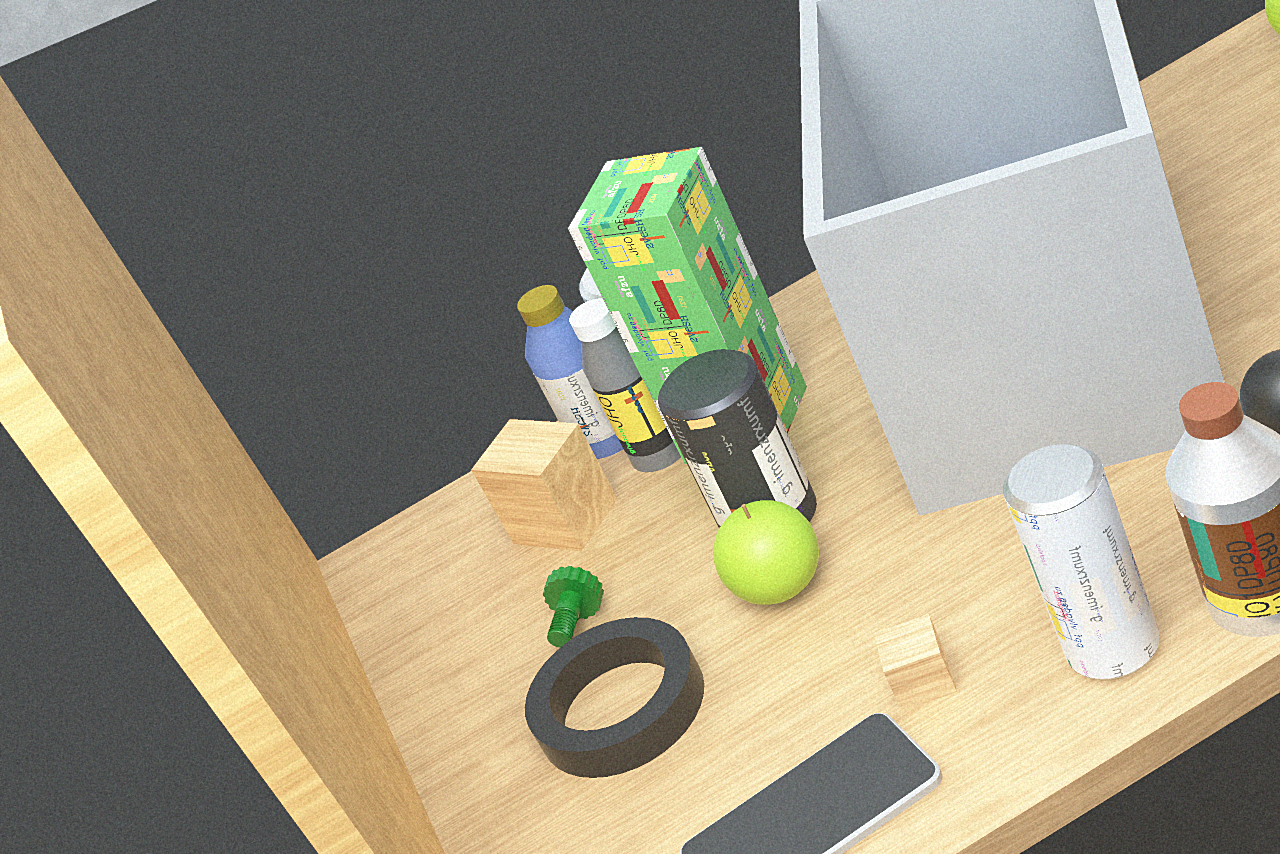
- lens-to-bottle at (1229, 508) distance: 1.06 meters
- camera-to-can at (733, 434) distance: 1.27 meters
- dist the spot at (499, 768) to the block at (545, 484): 0.20 meters
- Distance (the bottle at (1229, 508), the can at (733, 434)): 0.32 meters
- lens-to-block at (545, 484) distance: 1.37 meters
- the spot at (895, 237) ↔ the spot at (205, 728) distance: 1.51 meters
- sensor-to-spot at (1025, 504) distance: 1.07 meters
